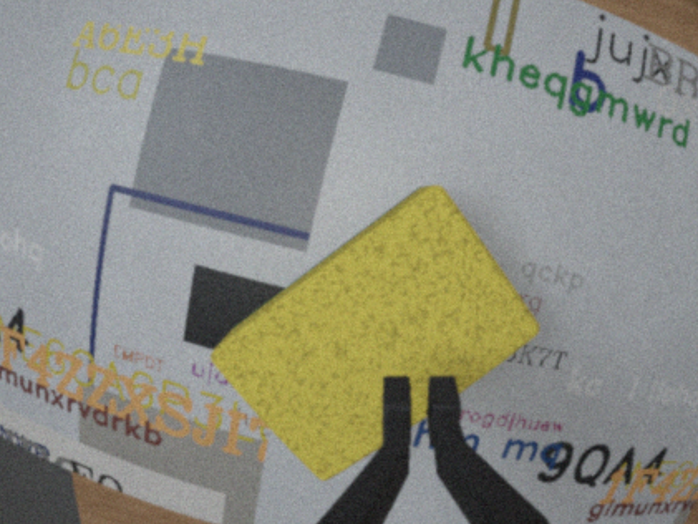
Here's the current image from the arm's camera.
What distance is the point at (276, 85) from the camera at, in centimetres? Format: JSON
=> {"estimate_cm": 19.7}
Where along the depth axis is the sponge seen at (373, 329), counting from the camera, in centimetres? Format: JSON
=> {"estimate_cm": 17.1}
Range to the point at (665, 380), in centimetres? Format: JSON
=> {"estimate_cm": 21.4}
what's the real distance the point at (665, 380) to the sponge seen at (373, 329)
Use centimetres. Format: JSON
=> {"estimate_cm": 17.9}
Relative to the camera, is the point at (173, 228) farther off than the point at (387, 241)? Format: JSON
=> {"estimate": true}
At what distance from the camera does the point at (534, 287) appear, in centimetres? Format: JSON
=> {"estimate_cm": 20.8}
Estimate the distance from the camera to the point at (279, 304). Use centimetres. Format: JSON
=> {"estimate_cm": 17.1}
